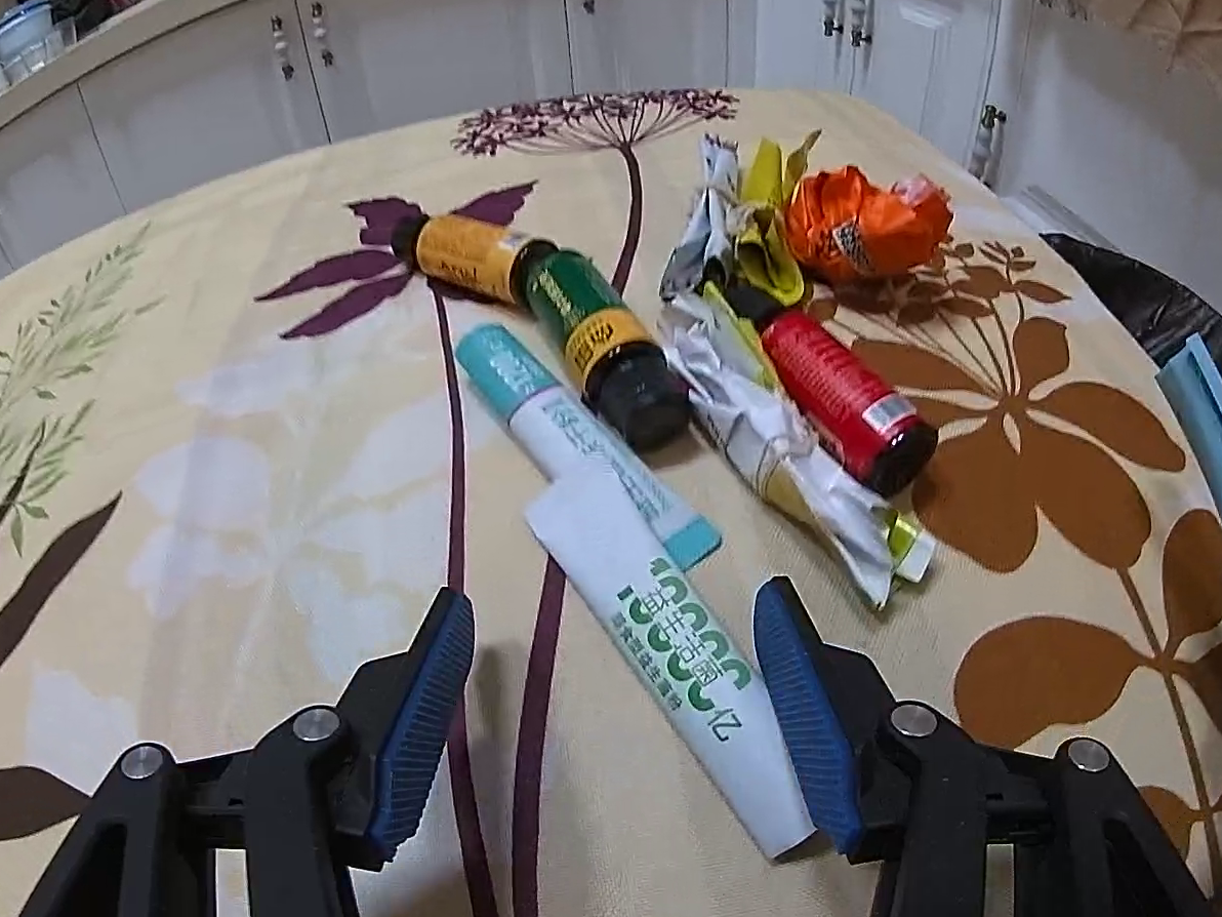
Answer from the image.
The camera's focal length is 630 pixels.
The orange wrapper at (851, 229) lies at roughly 7.2 in from the camera.
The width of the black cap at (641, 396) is 0.8 in.
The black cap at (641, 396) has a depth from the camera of 6.0 in.
